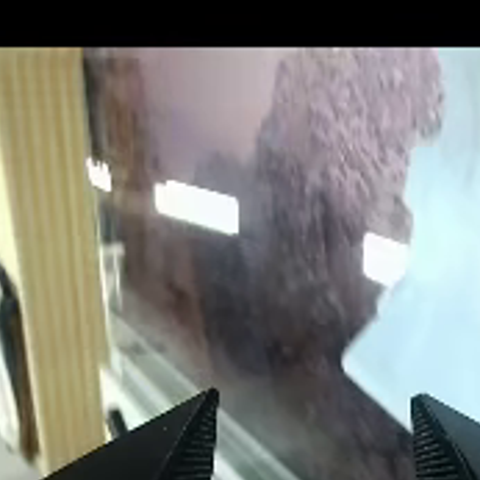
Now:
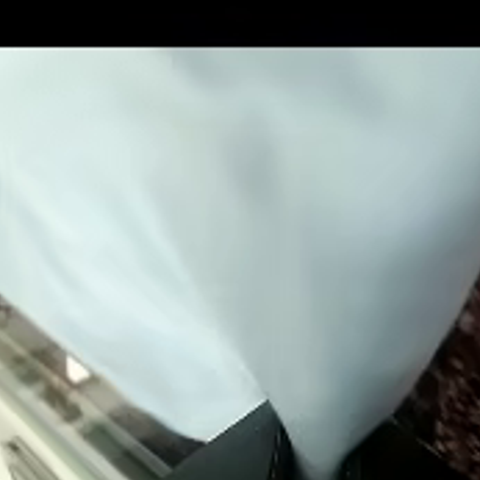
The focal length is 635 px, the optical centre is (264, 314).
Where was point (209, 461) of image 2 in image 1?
on the gripper
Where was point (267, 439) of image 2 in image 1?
on the gripper
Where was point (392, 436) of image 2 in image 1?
on the gripper
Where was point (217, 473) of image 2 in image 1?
on the gripper
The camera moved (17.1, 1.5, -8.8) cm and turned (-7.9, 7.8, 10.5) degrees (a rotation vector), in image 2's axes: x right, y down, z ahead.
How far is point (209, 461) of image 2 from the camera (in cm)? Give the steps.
In image 1: it moves with the camera, so can't triangulate
Depth by eye ≈ 11.8 cm
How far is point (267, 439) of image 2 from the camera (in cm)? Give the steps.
In image 1: it moves with the camera, so can't triangulate
Depth by eye ≈ 13.2 cm
